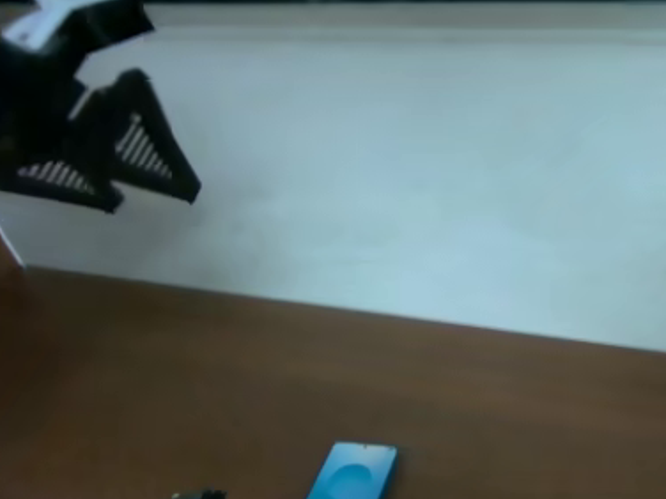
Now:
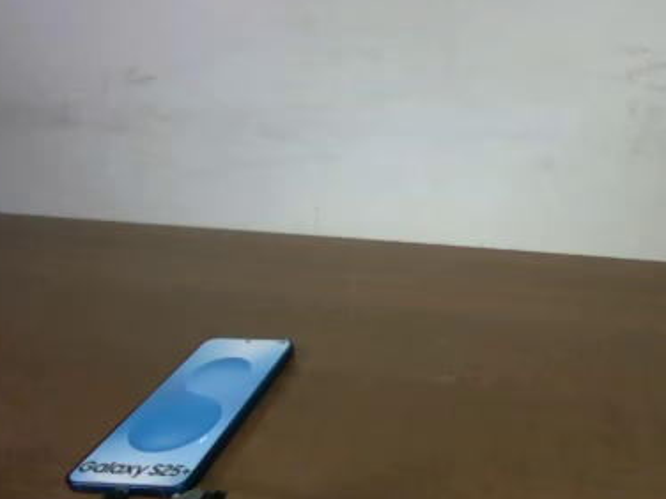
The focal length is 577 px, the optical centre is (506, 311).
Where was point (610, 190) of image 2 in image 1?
[646, 302]
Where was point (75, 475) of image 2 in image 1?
out of view
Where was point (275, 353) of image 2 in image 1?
[386, 460]
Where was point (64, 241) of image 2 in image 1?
[201, 319]
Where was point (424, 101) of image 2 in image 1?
[492, 227]
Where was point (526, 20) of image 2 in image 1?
[580, 175]
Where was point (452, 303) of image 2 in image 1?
[515, 404]
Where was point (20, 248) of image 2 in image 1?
[170, 328]
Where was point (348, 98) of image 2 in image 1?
[429, 220]
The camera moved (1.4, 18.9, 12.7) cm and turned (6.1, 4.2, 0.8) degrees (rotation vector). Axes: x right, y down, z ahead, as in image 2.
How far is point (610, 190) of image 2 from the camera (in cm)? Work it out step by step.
In image 1: (646, 302)
Lens distortion: small
Corrected for the turn = (646, 302) rotated by (-6.1, -4.2, -0.8) degrees = (603, 362)
Parallax in y = 362 - 190 = 172 px
Pixels from centre = 362 - 311 = 51 px
Depth = (focal length * move down - pixels from centre * move ahead) / parallax = (577 * 18.9 - 51 * 12.7) / 172 = (10905.3 - 647.7) / 172 = 10257.6 / 172 = 59.6 cm
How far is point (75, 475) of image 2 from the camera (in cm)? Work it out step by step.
In image 1: out of view, so can't triangulate
Depth by eye ≈ 33.1 cm
